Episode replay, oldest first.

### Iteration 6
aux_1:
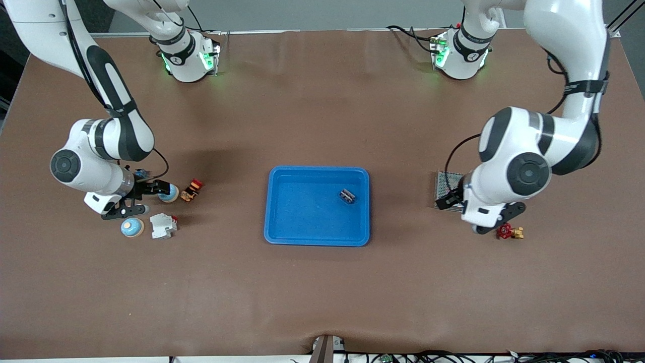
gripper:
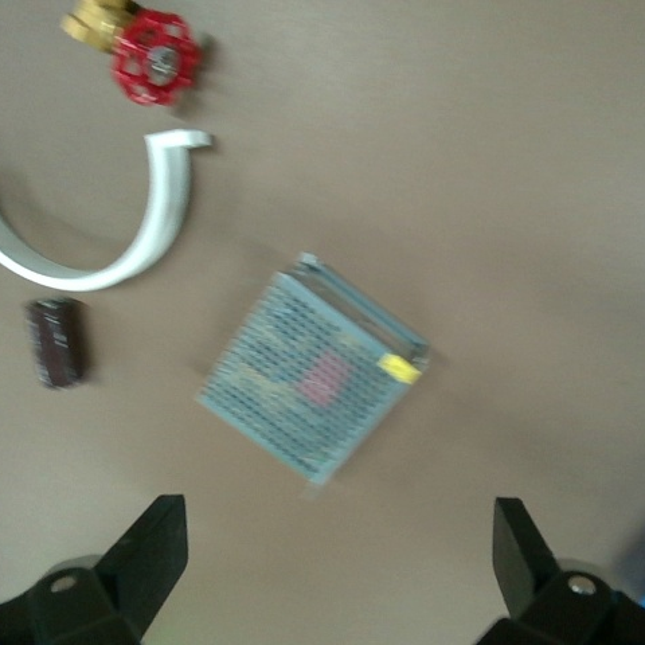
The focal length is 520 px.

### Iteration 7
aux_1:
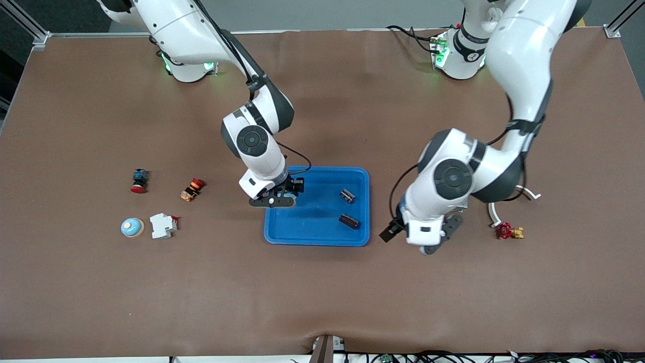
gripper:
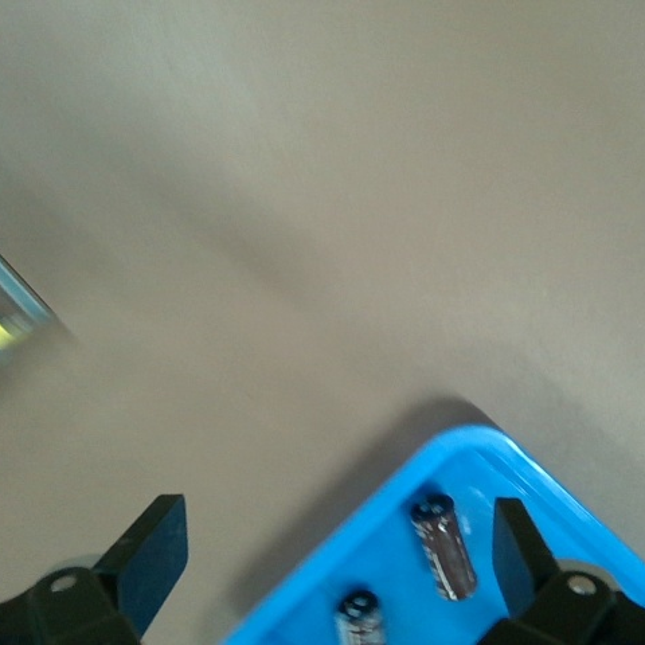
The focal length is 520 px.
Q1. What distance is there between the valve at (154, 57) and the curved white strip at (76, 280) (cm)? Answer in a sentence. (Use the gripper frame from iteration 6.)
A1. Measured in 3D, the distance from the valve at (154, 57) to the curved white strip at (76, 280) is 15.9 cm.

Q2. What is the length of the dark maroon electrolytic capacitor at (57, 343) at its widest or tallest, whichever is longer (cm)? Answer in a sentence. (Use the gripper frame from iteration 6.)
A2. A ruler laid along the dark maroon electrolytic capacitor at (57, 343) would read about 6.6 cm.

